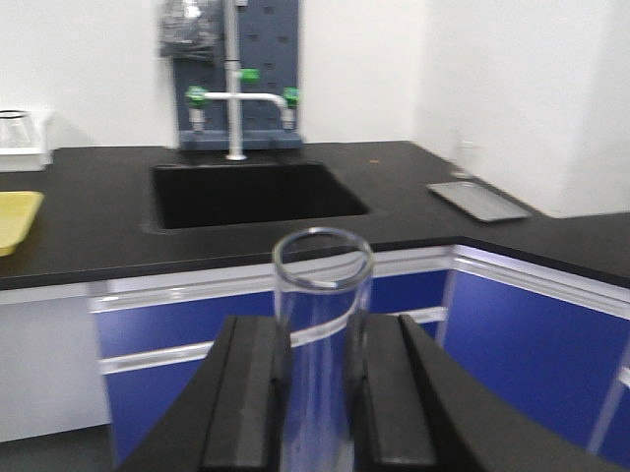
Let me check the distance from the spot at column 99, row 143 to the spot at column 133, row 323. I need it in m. About 0.77 metres.
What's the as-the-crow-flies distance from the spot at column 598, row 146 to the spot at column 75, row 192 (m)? About 1.26 metres.
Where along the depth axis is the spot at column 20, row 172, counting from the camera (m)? About 1.26 metres.
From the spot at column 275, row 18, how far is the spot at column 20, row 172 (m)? About 0.83 metres.
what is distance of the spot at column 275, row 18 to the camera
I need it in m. About 1.48 metres.
